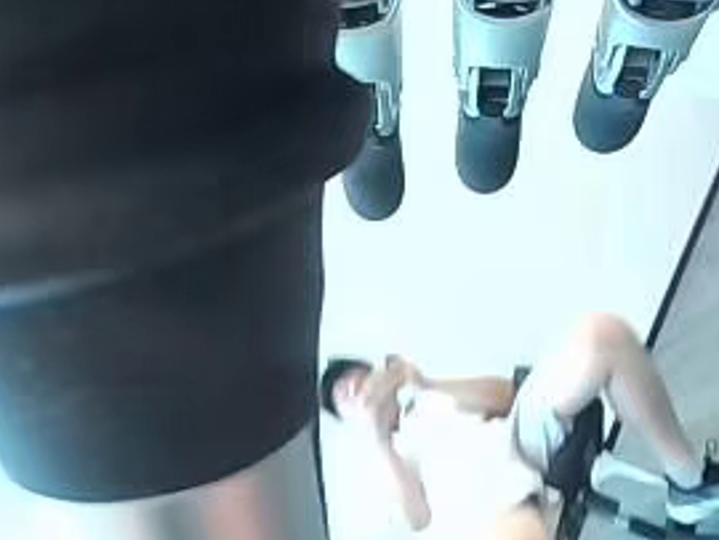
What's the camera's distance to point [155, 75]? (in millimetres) 67mm
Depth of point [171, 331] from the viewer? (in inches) 3.0in
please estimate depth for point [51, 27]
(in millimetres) 64mm
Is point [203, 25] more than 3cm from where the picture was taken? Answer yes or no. yes
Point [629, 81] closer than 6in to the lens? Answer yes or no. no
